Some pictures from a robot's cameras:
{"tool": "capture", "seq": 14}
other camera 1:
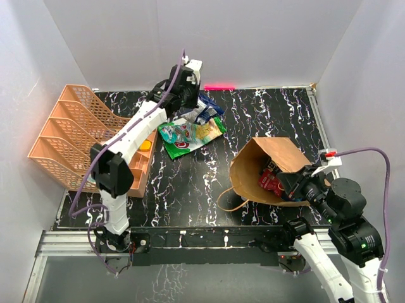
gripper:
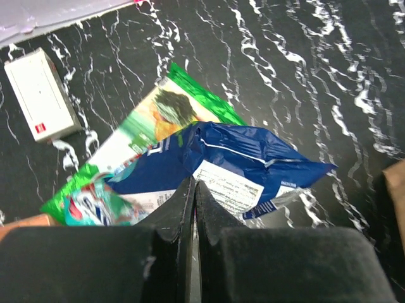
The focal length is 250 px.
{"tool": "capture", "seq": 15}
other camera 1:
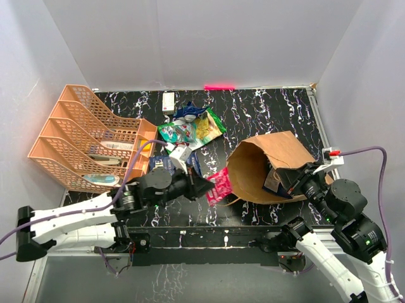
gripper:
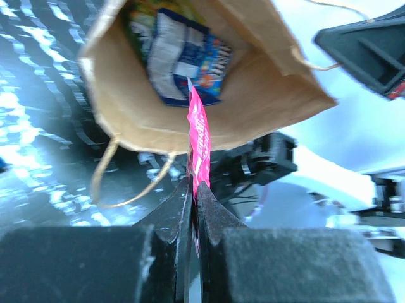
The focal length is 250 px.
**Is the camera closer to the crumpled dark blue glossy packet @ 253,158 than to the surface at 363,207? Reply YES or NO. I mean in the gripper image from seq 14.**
YES

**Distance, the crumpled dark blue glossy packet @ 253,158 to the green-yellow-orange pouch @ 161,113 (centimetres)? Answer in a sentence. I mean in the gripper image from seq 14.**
The distance is about 23.3 cm.

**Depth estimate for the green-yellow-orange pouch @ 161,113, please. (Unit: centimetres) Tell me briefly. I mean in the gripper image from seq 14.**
35.8 cm.

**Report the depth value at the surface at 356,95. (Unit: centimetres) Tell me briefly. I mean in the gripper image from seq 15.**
58.1 cm from the camera.

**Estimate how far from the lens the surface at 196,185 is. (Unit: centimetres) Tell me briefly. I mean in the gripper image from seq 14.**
Estimated at 13.1 cm.

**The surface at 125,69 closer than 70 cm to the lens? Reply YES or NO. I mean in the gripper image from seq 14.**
YES

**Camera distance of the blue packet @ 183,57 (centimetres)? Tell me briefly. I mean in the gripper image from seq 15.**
Estimated at 46.3 cm.

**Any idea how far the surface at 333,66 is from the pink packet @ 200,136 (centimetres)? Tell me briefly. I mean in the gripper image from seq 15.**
Somewhere around 18.8 cm.

